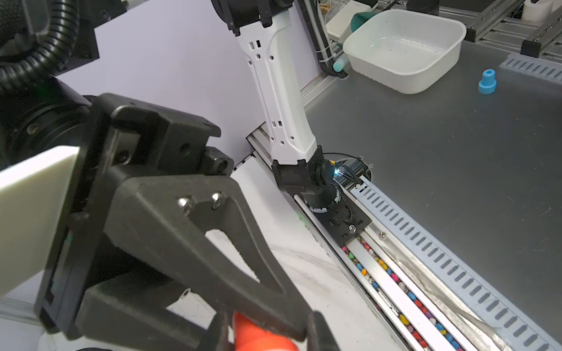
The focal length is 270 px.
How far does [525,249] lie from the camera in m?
0.38

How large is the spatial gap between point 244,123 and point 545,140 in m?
0.60

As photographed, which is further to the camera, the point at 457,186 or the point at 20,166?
the point at 457,186

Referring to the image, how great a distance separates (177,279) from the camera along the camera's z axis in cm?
9.5

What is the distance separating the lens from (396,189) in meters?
0.51

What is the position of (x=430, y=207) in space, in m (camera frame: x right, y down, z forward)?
(0.245, 0.049, 0.464)

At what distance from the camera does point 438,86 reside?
1.933 ft

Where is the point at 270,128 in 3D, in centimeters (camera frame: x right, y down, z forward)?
(-1.6, -6.6, 40.9)

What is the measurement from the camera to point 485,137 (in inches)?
19.26

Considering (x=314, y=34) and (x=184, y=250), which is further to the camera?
(x=314, y=34)

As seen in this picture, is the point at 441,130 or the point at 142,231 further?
the point at 441,130

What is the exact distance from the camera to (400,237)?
1.498 feet

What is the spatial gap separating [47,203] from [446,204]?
0.50m

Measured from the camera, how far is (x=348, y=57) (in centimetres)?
70.7

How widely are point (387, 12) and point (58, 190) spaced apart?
31.82 inches

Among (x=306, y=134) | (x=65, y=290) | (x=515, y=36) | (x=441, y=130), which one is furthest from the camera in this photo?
(x=515, y=36)

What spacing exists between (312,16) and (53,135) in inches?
25.28

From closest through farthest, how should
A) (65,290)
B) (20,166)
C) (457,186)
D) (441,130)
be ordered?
(20,166) → (65,290) → (457,186) → (441,130)

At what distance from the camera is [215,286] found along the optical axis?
0.09 meters

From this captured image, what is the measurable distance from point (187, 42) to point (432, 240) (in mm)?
581

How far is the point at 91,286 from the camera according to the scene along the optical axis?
0.10 m

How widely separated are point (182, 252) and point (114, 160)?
4.5 centimetres

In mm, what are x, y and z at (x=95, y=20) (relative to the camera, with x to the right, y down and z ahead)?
(-117, -92, 168)
